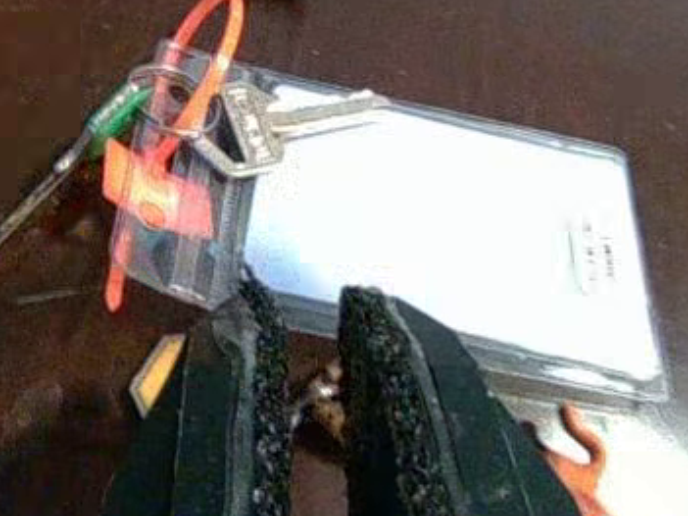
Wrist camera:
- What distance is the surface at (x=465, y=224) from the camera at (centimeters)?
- 16.9 centimeters
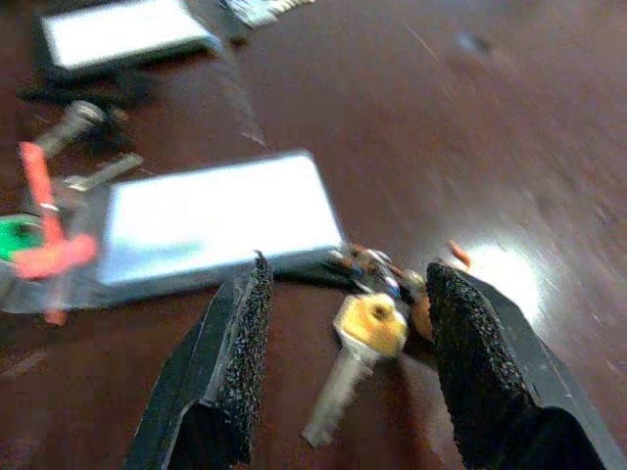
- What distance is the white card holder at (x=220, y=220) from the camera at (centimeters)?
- 14.6 centimeters
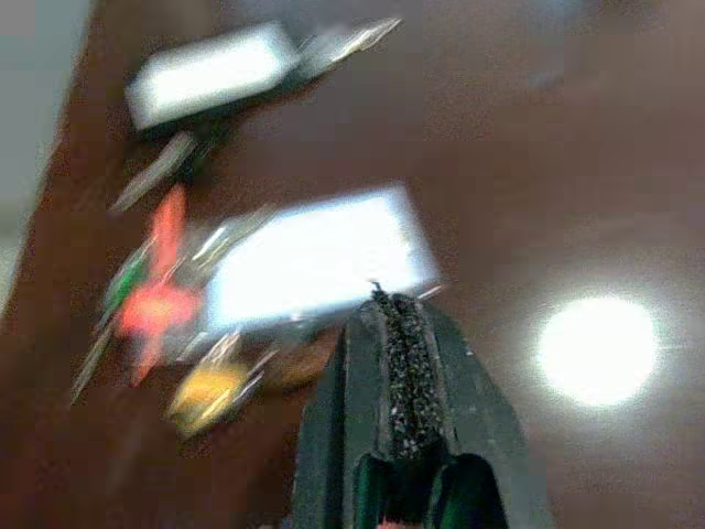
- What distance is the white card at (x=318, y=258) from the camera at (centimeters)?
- 18.5 centimeters
